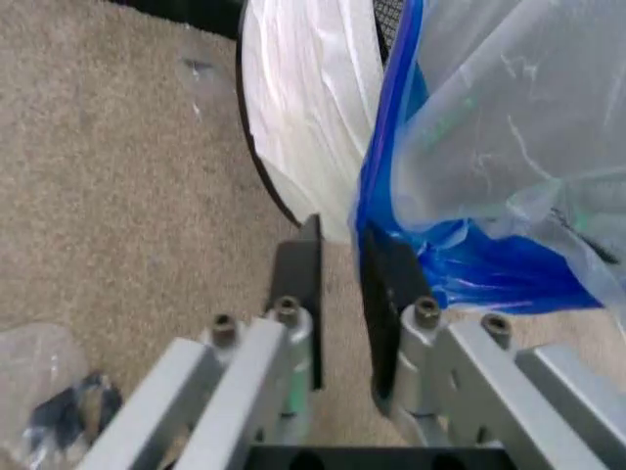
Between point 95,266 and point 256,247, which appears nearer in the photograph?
point 95,266

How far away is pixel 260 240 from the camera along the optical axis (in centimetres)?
38.5

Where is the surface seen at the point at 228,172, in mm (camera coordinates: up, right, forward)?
(59, -101, 391)

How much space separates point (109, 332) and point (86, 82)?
208 mm

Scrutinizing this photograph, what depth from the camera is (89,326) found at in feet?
0.887

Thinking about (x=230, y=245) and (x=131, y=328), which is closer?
(x=131, y=328)

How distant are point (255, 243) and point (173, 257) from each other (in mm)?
93

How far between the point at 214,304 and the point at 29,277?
0.154m

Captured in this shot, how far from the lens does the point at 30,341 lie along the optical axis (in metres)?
0.239

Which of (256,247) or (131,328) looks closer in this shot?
(131,328)

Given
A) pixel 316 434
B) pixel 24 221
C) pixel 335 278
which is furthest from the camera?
pixel 335 278

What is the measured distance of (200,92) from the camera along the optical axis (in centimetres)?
40.4

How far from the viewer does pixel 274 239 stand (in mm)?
395

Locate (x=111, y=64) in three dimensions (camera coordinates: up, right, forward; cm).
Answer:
(14.8, -22.6, 35.8)

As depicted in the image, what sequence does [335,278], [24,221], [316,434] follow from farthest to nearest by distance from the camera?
[335,278] > [316,434] > [24,221]

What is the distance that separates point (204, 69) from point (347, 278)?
11.09 inches

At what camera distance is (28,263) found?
0.263 metres

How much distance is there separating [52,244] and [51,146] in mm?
78

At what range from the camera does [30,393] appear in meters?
0.229

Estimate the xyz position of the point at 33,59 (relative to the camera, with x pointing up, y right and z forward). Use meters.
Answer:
(0.135, -0.280, 0.318)

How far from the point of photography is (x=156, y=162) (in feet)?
1.153

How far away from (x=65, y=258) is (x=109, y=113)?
5.18 inches

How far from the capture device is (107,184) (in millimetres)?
318
